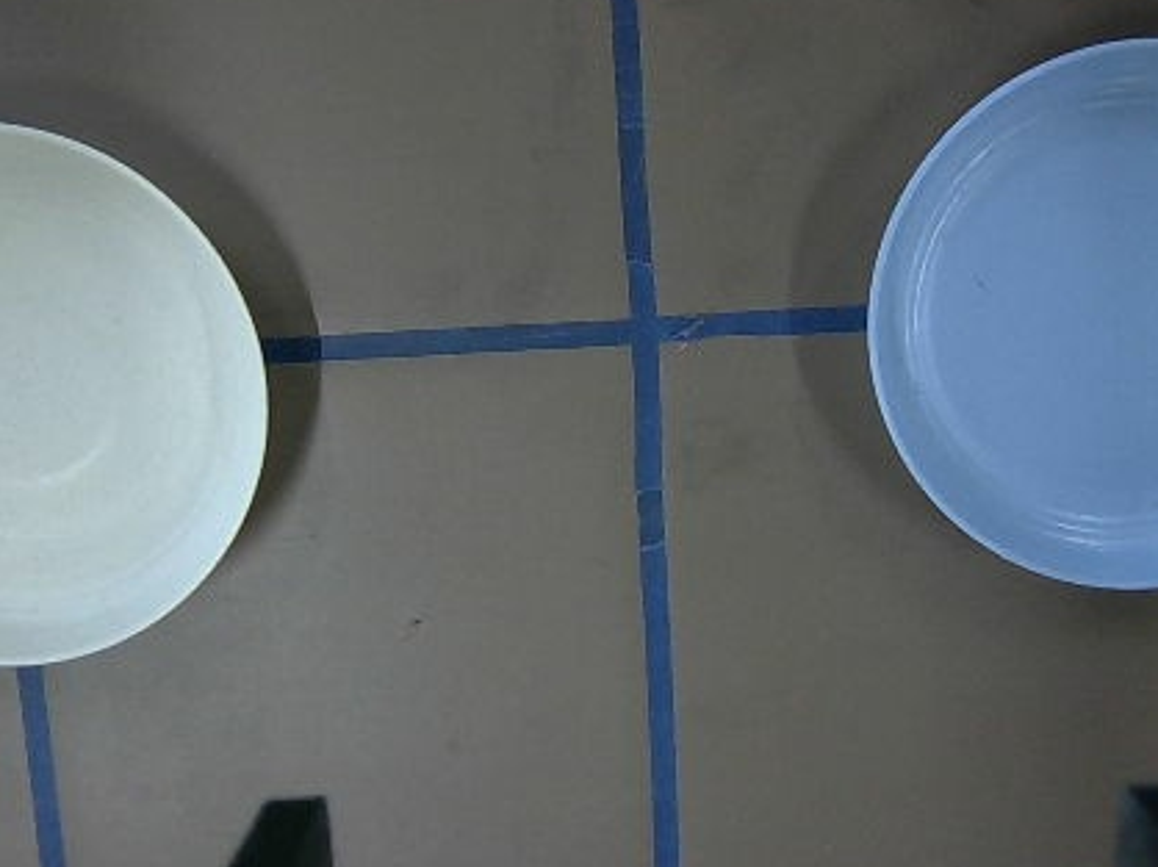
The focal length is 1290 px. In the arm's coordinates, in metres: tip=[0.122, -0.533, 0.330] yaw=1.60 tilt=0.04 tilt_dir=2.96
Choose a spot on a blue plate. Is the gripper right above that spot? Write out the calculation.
Blue plate: at (1148, 300)
Where the gripper would land: (653, 455)
Gap right in the picture ≈ 0.188 m
Gap up in the picture ≈ 0.055 m
Picture right, in the arm's axes = (cos(yaw), sin(yaw)) = (cos(1.60), sin(1.60)) = (-0.029, 1.000)
Picture up, in the arm's axes = (-sin(yaw), cos(yaw)) = (-1.000, -0.029)
Move = gap right × picture right + gap up × picture up = 0.188 × (-0.029, 1.000) + 0.055 × (-1.000, -0.029) = (-0.060, 0.186) m
Target = tip + move = (0.122, -0.533) + (-0.060, 0.186) = (0.062, -0.347) m
Distance to move = √((-0.060)² + 0.186²) = 0.195 m
Lined up (within 0.02 m)? 0.195 ≥ 0.02, so no
